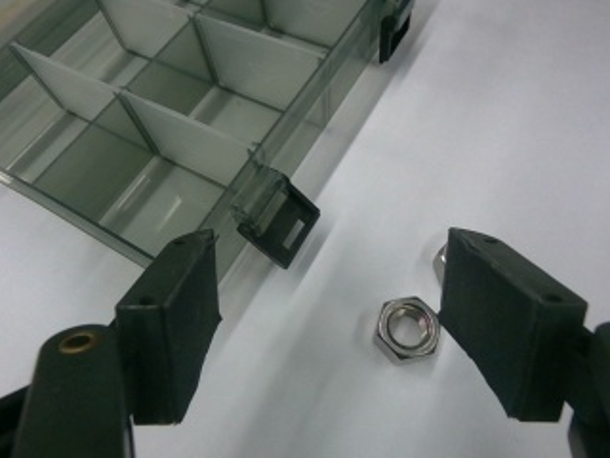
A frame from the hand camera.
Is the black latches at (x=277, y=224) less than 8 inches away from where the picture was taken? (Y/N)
Y
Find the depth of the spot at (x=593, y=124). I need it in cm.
It's about 18.8 centimeters away.
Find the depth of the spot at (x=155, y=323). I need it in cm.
Its depth is about 6.6 centimeters.
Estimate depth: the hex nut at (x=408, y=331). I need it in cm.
I'd estimate 15.2 centimeters.
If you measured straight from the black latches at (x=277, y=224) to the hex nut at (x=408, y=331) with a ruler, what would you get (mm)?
My estimate is 62 millimeters.
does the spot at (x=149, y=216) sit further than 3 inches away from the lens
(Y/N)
Y
